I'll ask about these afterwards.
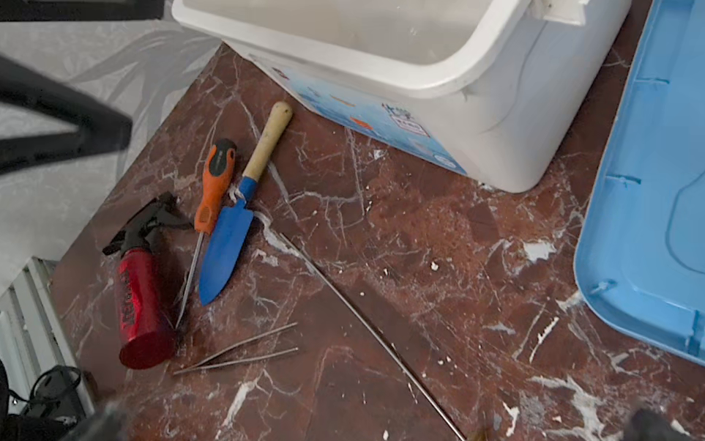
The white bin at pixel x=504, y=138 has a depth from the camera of 11.6 in.
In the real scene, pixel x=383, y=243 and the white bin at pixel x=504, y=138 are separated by 6.2 in, point to point.
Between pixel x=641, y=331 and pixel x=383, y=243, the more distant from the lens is pixel x=383, y=243.
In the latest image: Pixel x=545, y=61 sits 11.1 in from the camera.
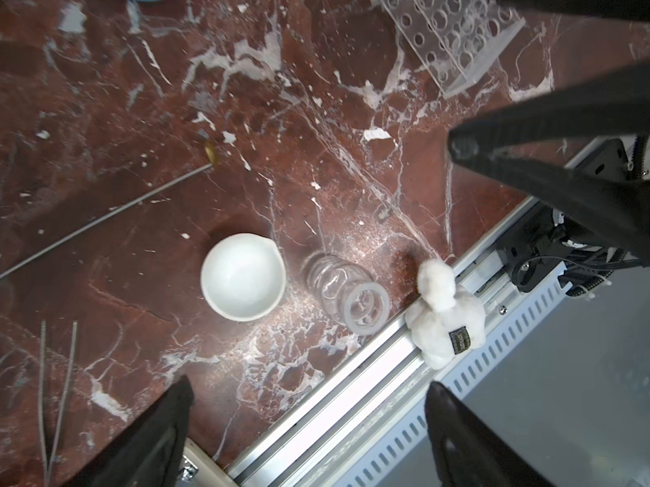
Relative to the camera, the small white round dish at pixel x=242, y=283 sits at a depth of 8.8 in.
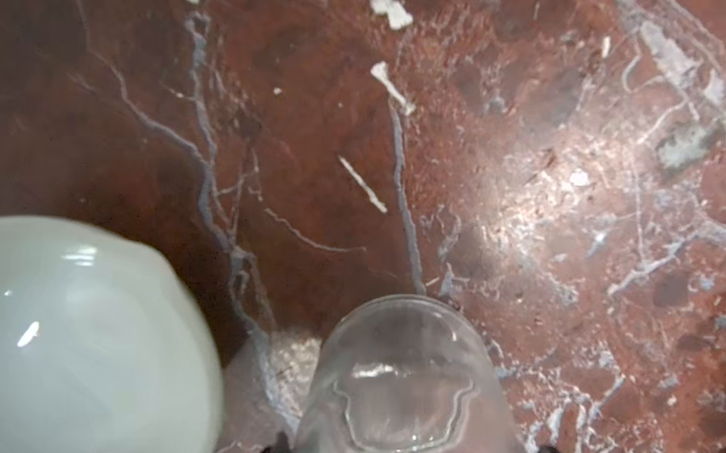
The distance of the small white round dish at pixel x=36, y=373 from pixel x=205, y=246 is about 1.7 in.
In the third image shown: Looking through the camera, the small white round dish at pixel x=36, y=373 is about 4.5 in away.
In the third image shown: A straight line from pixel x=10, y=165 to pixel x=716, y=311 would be 6.7 in long.
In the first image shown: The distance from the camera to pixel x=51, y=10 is 9.0 in.
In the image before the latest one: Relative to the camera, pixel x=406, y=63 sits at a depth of 10.3 in.
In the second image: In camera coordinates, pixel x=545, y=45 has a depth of 12.2 in.
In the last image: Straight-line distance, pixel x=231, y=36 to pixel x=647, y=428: 5.5 in.
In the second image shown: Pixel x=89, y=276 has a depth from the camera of 7.8 in.
